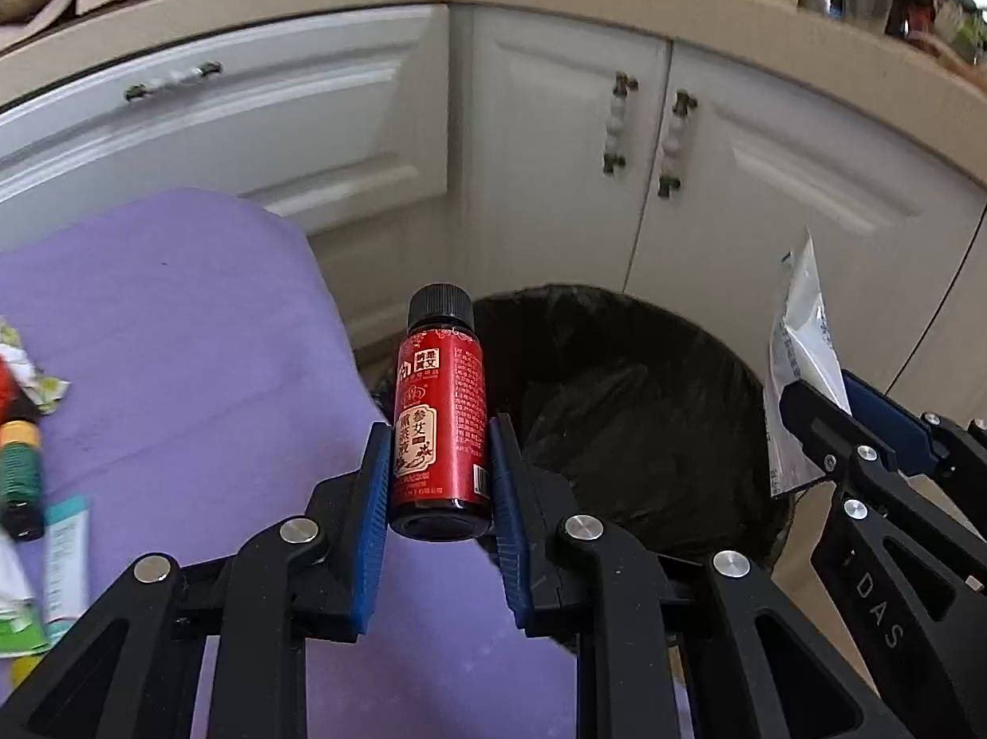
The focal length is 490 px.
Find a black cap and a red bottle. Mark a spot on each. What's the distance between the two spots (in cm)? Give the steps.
Black cap: pixel (439, 300), depth ≈ 13.9 cm
Red bottle: pixel (439, 497), depth ≈ 9.7 cm
Offset in the image plane ≈ 4.2 cm
Depth offset = 13.9 − 9.7 = 4.2 cm
Total distance = √(offset in the image plane² + depth offset²) = √(4.2² + 4.2²) = 5.9 cm
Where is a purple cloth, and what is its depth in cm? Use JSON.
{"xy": [186, 310], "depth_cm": 23.8}
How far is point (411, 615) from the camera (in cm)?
12.5
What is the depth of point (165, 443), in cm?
17.2
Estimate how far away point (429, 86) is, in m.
0.664
